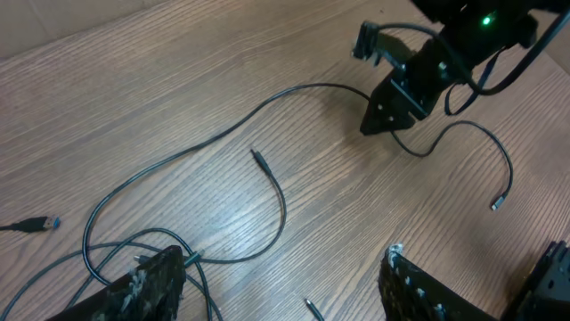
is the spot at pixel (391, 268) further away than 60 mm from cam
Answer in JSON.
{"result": true}
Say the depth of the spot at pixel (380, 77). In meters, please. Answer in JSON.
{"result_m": 0.551}
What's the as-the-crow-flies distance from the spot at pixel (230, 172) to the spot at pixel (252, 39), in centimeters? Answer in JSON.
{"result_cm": 25.1}
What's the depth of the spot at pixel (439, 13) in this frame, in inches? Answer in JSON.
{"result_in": 12.1}
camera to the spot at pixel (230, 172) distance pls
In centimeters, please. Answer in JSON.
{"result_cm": 42.5}
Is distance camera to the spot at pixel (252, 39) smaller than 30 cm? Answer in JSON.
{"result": false}
